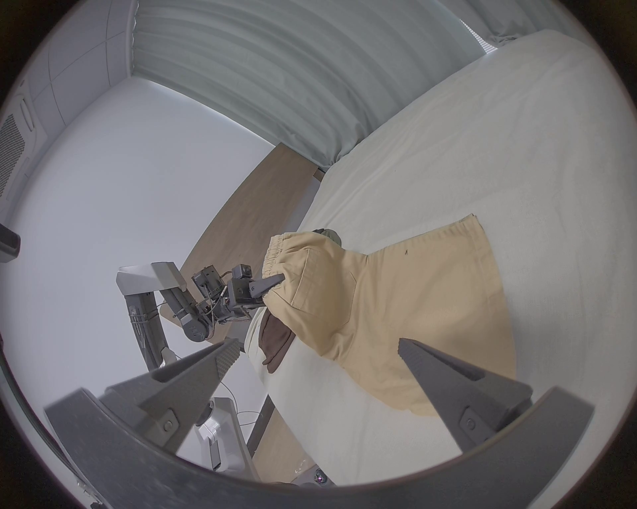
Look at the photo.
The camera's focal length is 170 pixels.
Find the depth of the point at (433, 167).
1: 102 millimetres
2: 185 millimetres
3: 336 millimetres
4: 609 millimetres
3
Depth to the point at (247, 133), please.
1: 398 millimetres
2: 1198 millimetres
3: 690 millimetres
2
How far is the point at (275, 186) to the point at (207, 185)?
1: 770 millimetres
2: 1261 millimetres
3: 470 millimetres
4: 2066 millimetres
3
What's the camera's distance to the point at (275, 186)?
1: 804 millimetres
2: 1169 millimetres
2
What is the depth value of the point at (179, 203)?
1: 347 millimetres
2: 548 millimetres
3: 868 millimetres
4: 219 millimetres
3
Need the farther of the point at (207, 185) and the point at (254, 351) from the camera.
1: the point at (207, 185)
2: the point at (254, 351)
1
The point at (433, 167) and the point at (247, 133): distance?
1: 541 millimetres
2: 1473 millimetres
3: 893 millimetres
2
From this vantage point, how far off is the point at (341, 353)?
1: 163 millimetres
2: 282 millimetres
2
